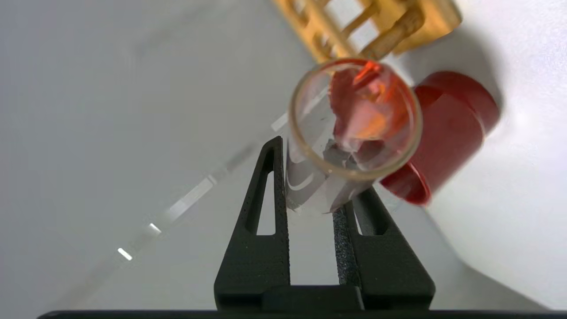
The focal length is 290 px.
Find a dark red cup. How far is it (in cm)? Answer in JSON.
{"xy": [447, 133], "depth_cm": 20.8}
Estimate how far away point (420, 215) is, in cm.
47.2
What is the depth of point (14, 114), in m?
0.326
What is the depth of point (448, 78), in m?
0.228
